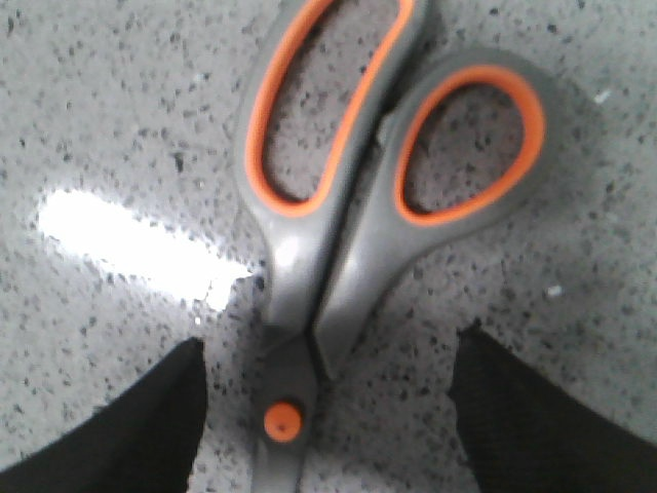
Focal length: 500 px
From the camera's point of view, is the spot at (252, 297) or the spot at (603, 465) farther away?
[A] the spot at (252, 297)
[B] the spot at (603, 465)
[A] the spot at (252, 297)
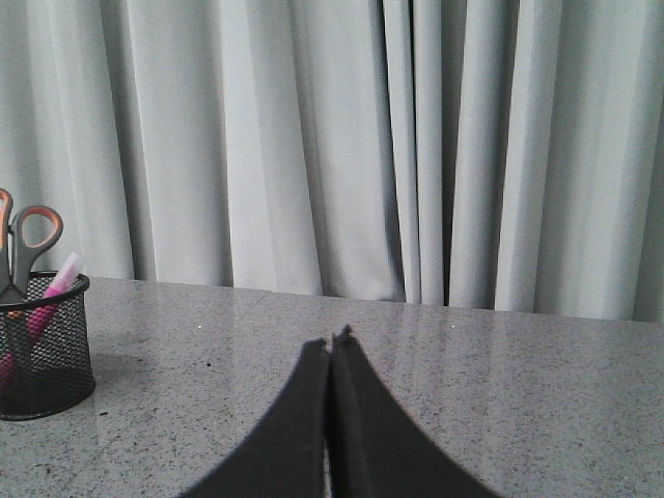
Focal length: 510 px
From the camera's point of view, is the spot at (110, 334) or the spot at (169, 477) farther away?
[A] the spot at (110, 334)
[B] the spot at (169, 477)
[A] the spot at (110, 334)
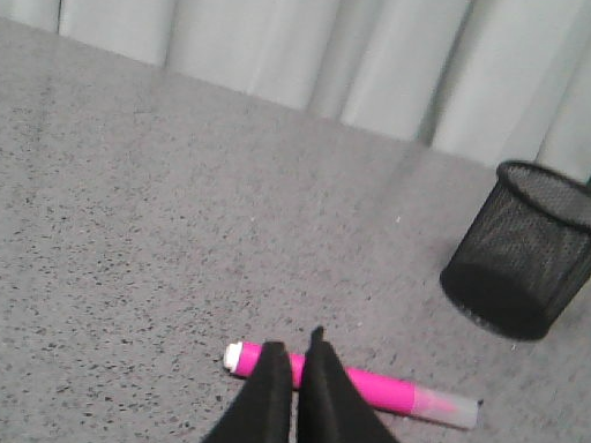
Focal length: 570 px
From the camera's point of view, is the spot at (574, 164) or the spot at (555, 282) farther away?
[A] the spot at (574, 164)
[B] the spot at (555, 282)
[A] the spot at (574, 164)
